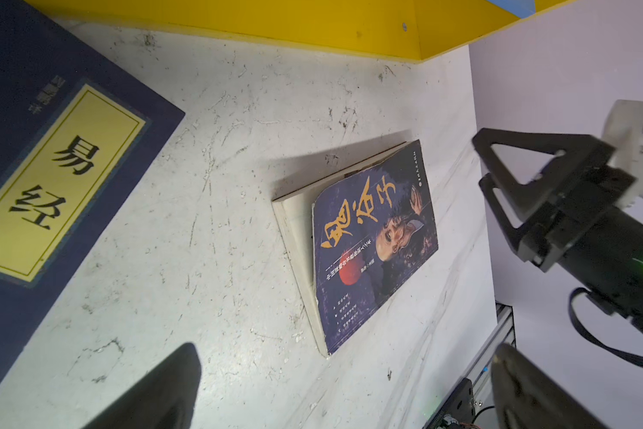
**What's the remaining forward stroke to the dark illustrated book at pixel (357, 225)?
1: 19.2 centimetres 2: 9.6 centimetres**
1

**What is the remaining forward travel for the fingers to reach the yellow label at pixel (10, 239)?
1: 12.5 centimetres 2: 5.9 centimetres 3: 26.7 centimetres 4: 2.7 centimetres**
2

**Find the left/right offset of the yellow label relative to the tips of the gripper.
1: 16.4 centimetres right 2: 16.4 centimetres left**
2

**In order to align with the dark illustrated book at pixel (357, 225), should the arm translate left or right?
1: right 2: left**
1

